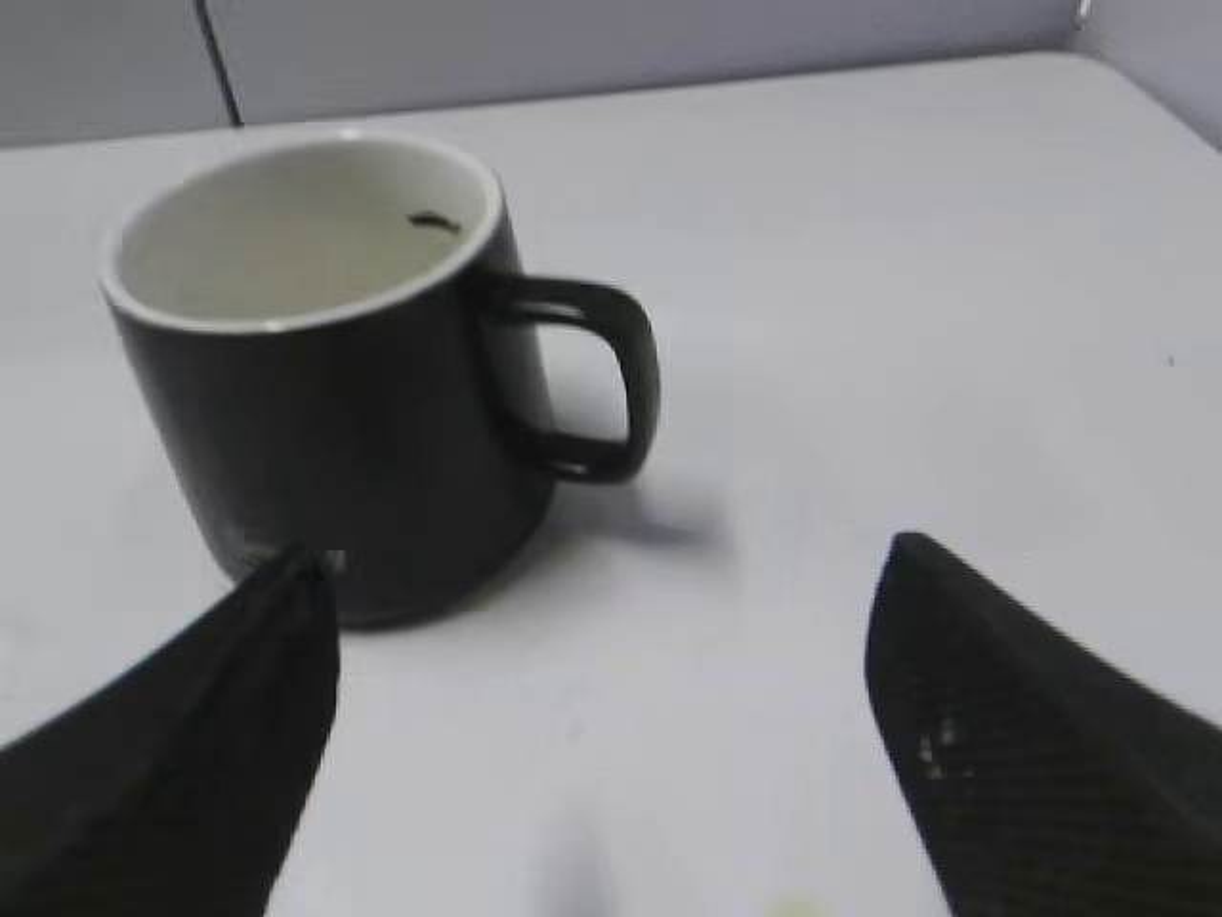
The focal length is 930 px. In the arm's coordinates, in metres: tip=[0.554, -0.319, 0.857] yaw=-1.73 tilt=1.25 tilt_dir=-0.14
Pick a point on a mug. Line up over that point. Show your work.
Mug: pixel (405, 421)
Where the gripper would land: (636, 870)
Error right in the picture ≈ -0.038 m
Error up in the picture ≈ 0.063 m
Picture right, in the arm's axes = (cos(yaw), sin(yaw)) = (cos(-1.73), sin(-1.73)) = (-0.159, -0.987)
Picture up, in the arm's axes = (-sin(yaw), cos(yaw)) = (0.987, -0.159)
Move = error right × picture right + error up × picture up = -0.038 × (-0.159, -0.987) + 0.063 × (0.987, -0.159) = (0.068, 0.027) m
Target = tip + move = (0.554, -0.319) + (0.068, 0.027) = (0.622, -0.292) m
Length of the move = √(0.068² + 0.027²) = 0.073 m
Lined up before the move (within 0.02 m)? 0.073 ≥ 0.02, so no
